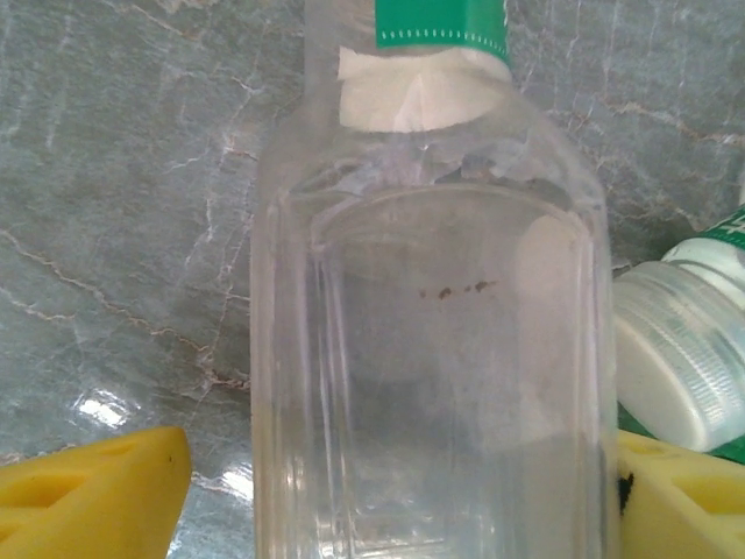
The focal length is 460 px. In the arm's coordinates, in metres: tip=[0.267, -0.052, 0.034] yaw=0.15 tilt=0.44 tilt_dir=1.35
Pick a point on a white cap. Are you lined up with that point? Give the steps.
White cap: at (675, 367)
Going straight down, the gripper lands at: (357, 410)
Gap right in the image ~ 0.056 m
Gap up in the image ~ 0.017 m
Image right, in the arm's axes = (cos(yaw), sin(yaw)) = (cos(0.15), sin(0.15)) = (0.989, 0.149)
Image up, in the arm's axes = (-sin(yaw), cos(yaw)) = (-0.149, 0.989)
Move = gap right * image right + gap up * image up = 0.056 * (0.989, 0.149) + 0.017 * (-0.149, 0.989) = (0.053, 0.025) m
New position = tip + move = (0.267, -0.052) + (0.053, 0.025) = (0.320, -0.027) m
Length of the move = sqrt(0.053**2 + 0.025**2) = 0.059 m
Lined up (within 0.02 m)? 0.059 >= 0.02, so no
